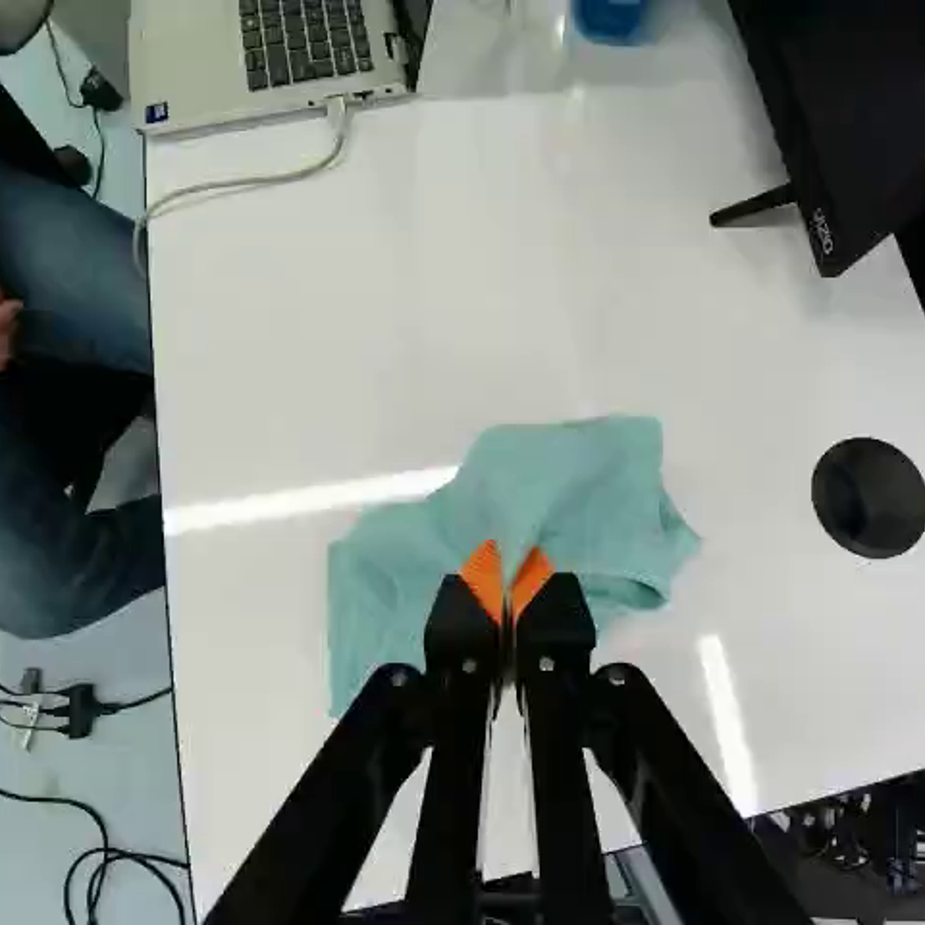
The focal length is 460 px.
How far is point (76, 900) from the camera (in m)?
0.93
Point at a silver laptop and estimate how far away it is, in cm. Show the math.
Location: (212, 62)
Edge pixels: (130, 66), (403, 66)
Span in pixels = 403 - 130 = 273 px
Real span: about 22.6 cm
Depth = focal length * real span / span in pixels = 460 * 22.6 / 273 = 38.1 cm
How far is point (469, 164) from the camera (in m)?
0.38
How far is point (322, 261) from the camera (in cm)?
35.5
